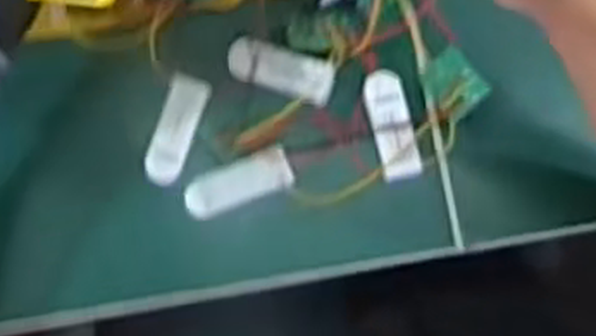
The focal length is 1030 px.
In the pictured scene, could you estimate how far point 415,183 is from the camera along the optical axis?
57.8 centimetres

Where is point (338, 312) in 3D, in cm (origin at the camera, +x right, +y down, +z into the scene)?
(2.6, 9.3, 66.2)

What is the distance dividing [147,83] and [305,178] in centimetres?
10.2

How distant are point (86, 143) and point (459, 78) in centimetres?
20.7

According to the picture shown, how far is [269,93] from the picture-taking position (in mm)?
556

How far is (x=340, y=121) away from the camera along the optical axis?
1.857ft

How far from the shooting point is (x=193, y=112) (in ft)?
1.824

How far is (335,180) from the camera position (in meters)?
0.564

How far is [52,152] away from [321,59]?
0.519 ft

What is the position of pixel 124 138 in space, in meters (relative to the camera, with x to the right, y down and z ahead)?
(-0.096, -0.016, 0.567)

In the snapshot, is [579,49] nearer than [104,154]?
Yes

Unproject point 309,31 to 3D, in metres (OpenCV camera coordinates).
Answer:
(0.006, -0.074, 0.563)

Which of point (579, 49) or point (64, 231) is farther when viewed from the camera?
point (64, 231)

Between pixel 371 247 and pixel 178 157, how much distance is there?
121mm

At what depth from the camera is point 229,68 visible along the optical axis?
22.11 inches

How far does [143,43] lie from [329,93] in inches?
4.16

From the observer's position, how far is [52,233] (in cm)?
57.0

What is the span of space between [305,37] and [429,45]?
72 millimetres

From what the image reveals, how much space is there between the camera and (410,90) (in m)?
0.574

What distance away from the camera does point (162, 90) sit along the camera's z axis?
56.4 centimetres
